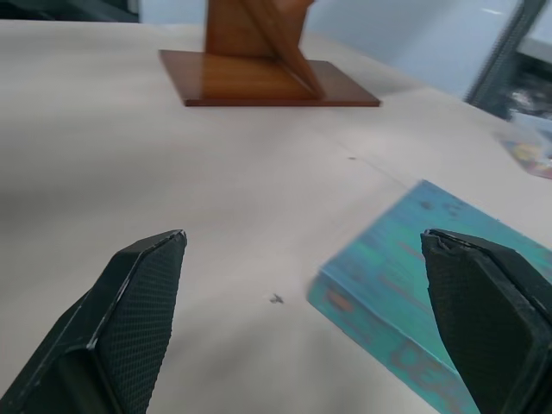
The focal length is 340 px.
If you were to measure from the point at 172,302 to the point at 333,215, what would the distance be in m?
0.207

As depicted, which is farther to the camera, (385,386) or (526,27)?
(526,27)

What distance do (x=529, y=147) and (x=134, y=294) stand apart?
57.4 cm

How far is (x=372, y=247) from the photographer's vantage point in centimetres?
21.2

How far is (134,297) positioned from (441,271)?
0.075m

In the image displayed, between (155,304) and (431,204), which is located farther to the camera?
(431,204)

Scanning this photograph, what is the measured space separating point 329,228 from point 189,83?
0.265 metres

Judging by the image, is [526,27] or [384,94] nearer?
[384,94]

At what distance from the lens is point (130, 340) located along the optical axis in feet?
0.216

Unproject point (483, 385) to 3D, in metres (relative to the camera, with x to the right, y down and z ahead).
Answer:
(0.044, 0.037, 0.069)

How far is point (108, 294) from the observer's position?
6.4cm

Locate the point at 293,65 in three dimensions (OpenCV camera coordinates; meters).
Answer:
(0.033, -0.201, 0.476)

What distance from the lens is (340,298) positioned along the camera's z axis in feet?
0.615

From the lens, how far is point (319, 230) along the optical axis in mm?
260

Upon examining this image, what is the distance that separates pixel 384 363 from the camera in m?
0.182

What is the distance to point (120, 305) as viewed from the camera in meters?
0.063

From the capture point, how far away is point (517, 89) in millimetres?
849
